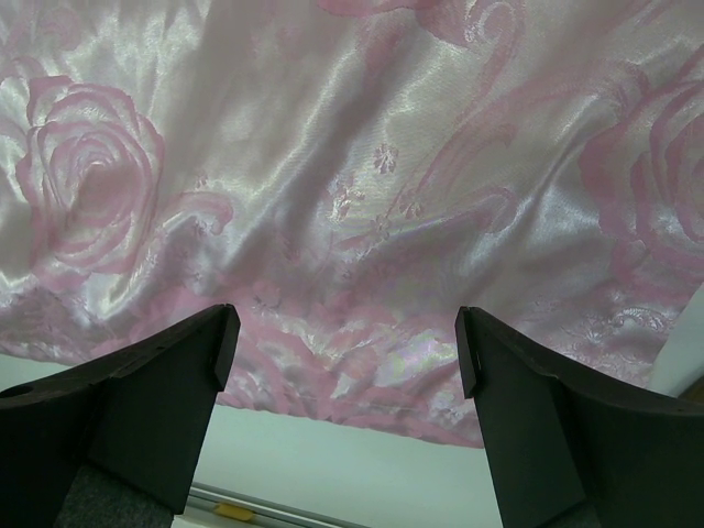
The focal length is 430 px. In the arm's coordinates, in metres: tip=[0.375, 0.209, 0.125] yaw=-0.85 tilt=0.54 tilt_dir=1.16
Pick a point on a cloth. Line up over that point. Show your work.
Cloth: at (345, 169)
Spot straight below the gripper: (393, 237)
Gap right in the picture ≈ -0.026 m
Gap up in the picture ≈ 0.034 m
Picture right, in the arm's axes = (cos(yaw), sin(yaw)) = (cos(-0.85), sin(-0.85)) = (0.660, -0.751)
Picture up, in the arm's axes = (-sin(yaw), cos(yaw)) = (0.751, 0.660)
Move = gap right × picture right + gap up × picture up = -0.026 × (0.660, -0.751) + 0.034 × (0.751, 0.660) = (0.008, 0.042) m
Goal = tip + move = (0.375, 0.209) + (0.008, 0.042) = (0.383, 0.251) m
Distance to move = √(0.008² + 0.042²) = 0.043 m
Lined up already (within 0.02 m)? 0.043 ≥ 0.02, so no
